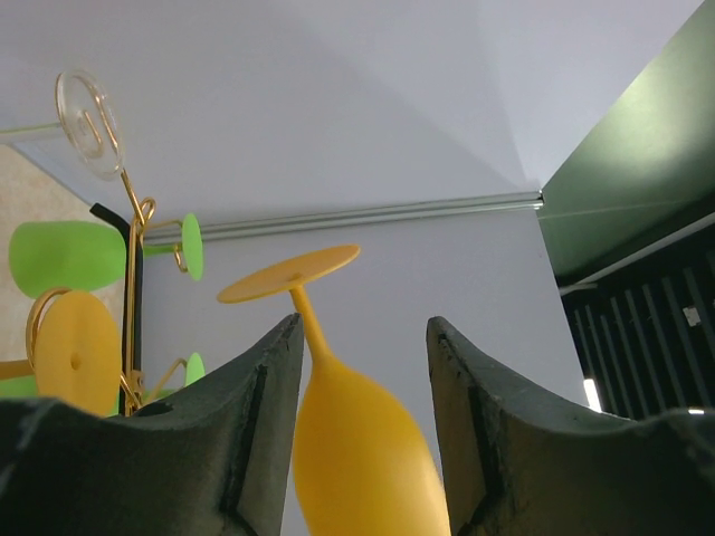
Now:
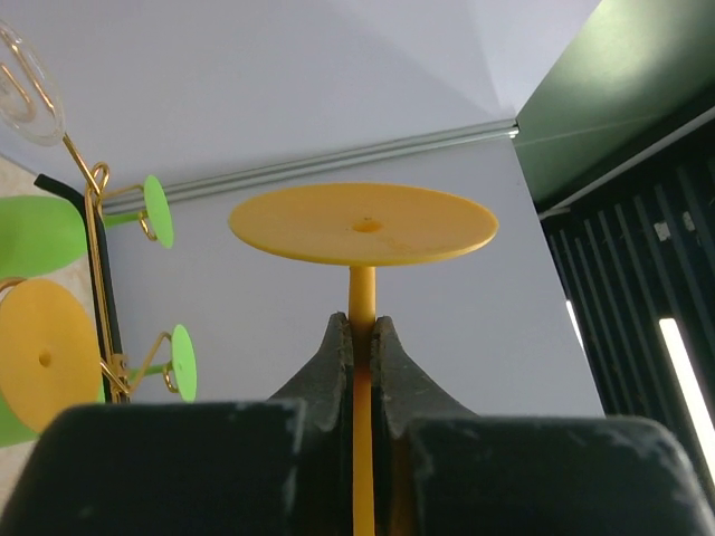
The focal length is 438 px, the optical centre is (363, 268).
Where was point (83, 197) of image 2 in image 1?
[129, 226]
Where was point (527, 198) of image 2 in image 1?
[548, 270]
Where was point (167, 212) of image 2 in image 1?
[199, 248]
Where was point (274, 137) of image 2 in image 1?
[307, 190]
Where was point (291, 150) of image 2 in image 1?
[322, 202]
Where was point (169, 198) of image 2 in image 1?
[204, 236]
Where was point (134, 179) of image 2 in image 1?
[176, 215]
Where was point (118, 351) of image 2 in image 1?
[138, 368]
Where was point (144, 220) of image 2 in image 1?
[179, 253]
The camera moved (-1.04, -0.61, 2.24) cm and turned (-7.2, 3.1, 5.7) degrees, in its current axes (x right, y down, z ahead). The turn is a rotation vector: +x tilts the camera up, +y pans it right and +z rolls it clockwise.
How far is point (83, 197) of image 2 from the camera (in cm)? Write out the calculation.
Match in image 1: (129, 226)
Lens distortion: small
With the camera's turn undone = (129, 226) rotated by (7.2, -3.1, -5.7) degrees = (87, 193)
Shift in x = 87 − 83 = 4 px, too small to triangulate
Estimated depth ≈ 32.2 cm
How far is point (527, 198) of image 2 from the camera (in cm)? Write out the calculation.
Match in image 1: (548, 270)
Lens distortion: small
With the camera's turn undone = (548, 270) rotated by (7.2, -3.1, -5.7) degrees = (519, 198)
Shift in x = 519 − 527 = -8 px, too small to triangulate
Estimated depth ≈ 100.5 cm
